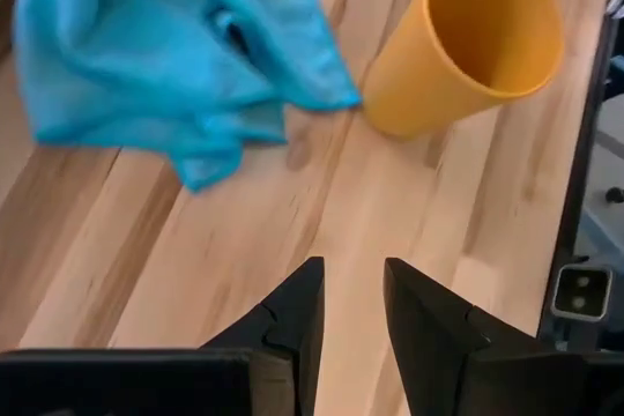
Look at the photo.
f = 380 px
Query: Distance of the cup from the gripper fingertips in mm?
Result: 234mm
